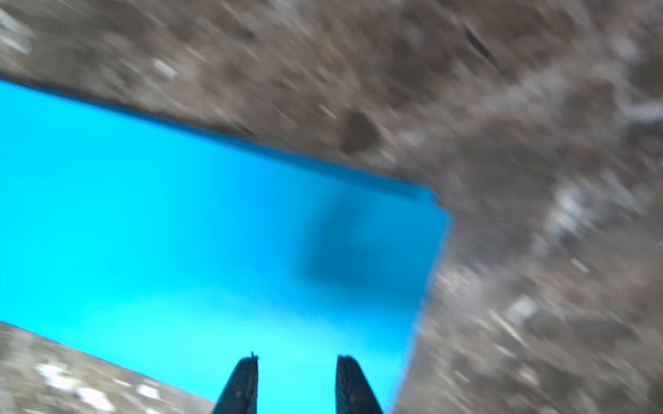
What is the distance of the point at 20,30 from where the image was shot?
0.12m

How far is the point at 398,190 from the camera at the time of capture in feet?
0.44

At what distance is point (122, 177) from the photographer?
13.2cm

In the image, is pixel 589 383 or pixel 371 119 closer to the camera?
pixel 371 119

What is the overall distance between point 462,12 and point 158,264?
15.1cm

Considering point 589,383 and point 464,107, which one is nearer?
point 464,107

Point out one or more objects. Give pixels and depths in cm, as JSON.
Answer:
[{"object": "paper", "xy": [130, 234], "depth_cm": 13.7}]

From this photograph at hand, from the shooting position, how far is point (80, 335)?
0.483ft

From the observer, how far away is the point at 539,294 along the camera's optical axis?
0.469 feet

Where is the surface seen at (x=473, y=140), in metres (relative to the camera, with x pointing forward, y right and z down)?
(0.130, 0.052, -0.024)

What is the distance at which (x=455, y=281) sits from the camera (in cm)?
14.2

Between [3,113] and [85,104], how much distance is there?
39 mm

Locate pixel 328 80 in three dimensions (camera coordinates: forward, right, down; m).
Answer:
(0.125, -0.002, -0.045)

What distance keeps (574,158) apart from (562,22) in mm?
45

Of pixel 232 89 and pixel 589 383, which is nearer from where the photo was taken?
pixel 232 89

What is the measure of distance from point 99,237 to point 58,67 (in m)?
0.07

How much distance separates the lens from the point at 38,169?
13.2 centimetres

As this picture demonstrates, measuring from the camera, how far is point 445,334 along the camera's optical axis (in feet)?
0.48
